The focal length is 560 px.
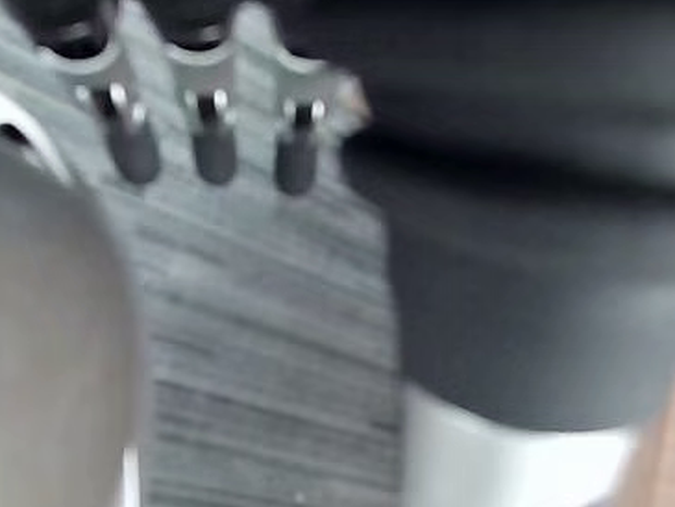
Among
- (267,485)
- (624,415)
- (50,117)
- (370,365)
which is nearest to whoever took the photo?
(624,415)

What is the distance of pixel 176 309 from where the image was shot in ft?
1.97

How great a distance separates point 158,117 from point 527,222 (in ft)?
2.00

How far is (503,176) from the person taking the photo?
3.20 inches

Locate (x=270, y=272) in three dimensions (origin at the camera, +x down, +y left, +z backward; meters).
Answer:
(0.023, 0.083, -0.679)

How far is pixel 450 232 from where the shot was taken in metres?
0.09

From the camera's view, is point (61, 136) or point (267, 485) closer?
point (61, 136)

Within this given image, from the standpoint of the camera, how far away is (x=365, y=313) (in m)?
0.75

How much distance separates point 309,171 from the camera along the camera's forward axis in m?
0.20

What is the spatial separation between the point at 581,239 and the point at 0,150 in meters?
0.10

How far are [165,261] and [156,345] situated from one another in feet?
0.30

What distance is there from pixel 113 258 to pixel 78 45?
1.94 inches

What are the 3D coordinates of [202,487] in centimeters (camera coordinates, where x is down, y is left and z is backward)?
(26.1, 15.1, -58.5)

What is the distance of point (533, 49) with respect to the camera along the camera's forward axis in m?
0.05

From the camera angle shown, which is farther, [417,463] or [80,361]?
[417,463]

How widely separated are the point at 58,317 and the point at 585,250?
85mm

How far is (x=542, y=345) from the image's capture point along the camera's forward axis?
0.10 m

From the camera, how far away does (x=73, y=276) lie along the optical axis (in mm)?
102

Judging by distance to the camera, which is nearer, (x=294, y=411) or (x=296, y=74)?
(x=296, y=74)

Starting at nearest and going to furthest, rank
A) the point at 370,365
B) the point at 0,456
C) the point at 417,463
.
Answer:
the point at 0,456, the point at 417,463, the point at 370,365

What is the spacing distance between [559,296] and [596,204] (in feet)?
0.05

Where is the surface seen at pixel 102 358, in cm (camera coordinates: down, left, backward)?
(2.0, 4.7, -10.5)

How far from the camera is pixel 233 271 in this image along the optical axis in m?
0.65
